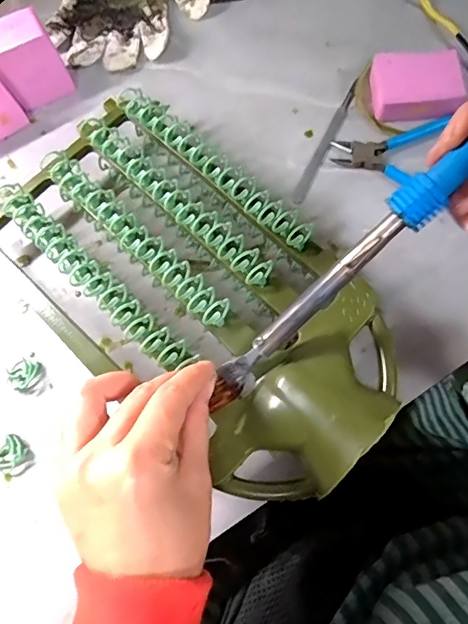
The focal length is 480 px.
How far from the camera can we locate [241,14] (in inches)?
19.36

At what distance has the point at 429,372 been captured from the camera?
353 mm

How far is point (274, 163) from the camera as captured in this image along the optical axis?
42.5 centimetres

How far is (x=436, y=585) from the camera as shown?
306mm

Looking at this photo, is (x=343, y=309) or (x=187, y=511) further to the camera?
(x=343, y=309)

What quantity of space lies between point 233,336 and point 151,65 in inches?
11.98

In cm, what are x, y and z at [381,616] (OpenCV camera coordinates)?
(9.3, 19.1, 30.4)

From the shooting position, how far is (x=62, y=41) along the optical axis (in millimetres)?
476

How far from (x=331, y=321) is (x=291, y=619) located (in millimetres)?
233

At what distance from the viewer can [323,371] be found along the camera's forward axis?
12.00 inches

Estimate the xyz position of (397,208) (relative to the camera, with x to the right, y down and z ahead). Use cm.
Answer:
(9.1, -5.8, 25.9)

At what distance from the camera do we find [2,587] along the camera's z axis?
35.3 centimetres

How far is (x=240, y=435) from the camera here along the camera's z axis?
1.037 feet

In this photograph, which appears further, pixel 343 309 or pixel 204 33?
pixel 204 33

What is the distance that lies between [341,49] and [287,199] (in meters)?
0.170

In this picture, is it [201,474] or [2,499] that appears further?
[2,499]

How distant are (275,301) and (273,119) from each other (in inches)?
7.88

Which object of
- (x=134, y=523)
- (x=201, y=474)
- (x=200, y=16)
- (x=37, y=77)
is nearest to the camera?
(x=134, y=523)

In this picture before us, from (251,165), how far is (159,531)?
0.313m

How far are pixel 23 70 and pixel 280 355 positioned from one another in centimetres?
34.2

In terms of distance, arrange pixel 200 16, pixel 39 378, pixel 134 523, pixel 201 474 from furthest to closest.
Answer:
pixel 200 16
pixel 39 378
pixel 201 474
pixel 134 523

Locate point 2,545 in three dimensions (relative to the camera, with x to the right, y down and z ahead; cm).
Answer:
(-16.6, 16.7, 35.6)

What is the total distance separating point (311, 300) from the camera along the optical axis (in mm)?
289
